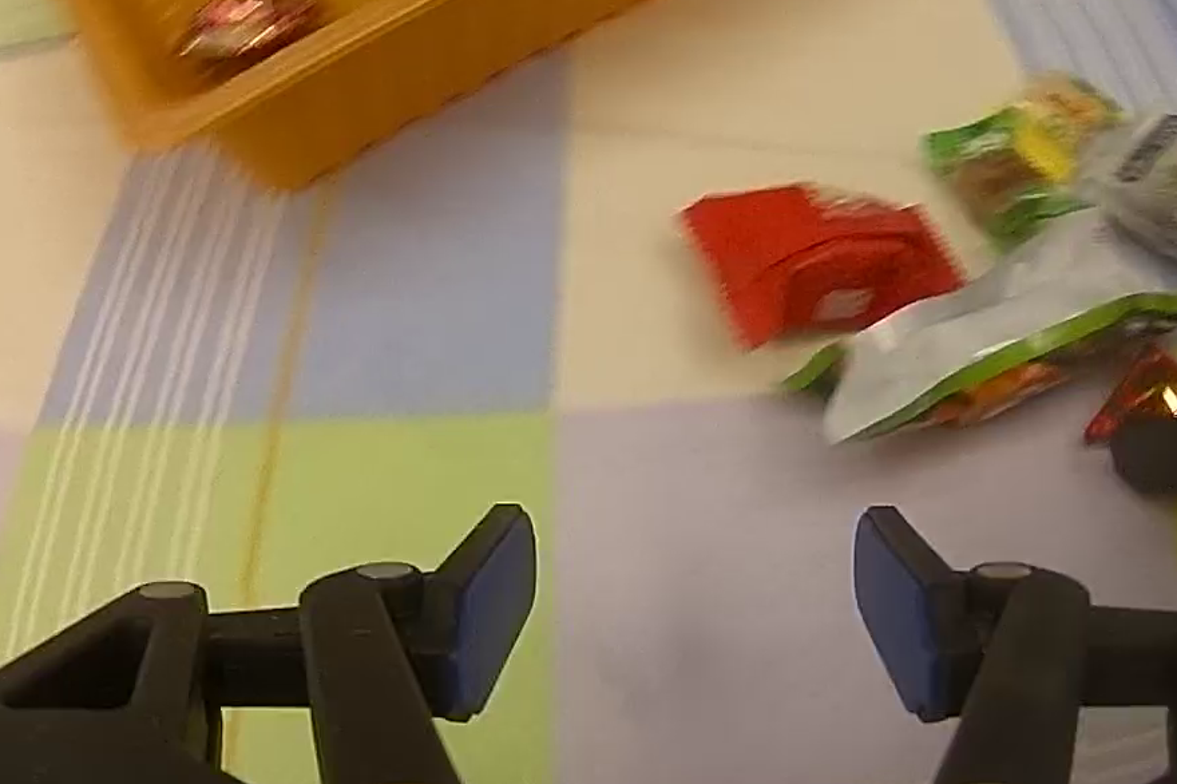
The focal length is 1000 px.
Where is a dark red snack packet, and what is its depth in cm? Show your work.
Position in the image: (793, 254)
Endpoints: (713, 274), (938, 237)
Size in the image = sqrt((938 - 713)**2 + (274 - 237)**2) = 228 px
True size ~ 5.7 cm
Depth = focal length * true size / size in the image = 1000 * 5.7 / 228 = 25.0 cm
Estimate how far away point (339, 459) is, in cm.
22.8
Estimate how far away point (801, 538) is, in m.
0.218
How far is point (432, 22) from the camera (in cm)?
25.4
